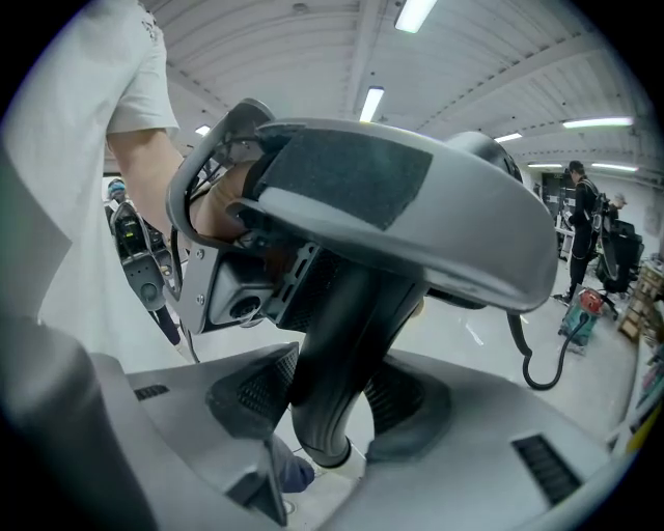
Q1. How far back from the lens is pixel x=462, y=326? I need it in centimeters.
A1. From the lens, pixel x=462, y=326 is about 104.1 cm away.

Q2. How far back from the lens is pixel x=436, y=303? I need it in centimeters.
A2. From the lens, pixel x=436, y=303 is about 139.7 cm away.

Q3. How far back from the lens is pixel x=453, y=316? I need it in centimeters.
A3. From the lens, pixel x=453, y=316 is about 116.5 cm away.

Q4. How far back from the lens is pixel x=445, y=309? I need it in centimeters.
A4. From the lens, pixel x=445, y=309 is about 128.4 cm away.

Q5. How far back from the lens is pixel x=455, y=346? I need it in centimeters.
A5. From the lens, pixel x=455, y=346 is about 88.8 cm away.

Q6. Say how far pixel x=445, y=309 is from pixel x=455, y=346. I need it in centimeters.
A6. The distance from pixel x=445, y=309 to pixel x=455, y=346 is 47.5 cm.

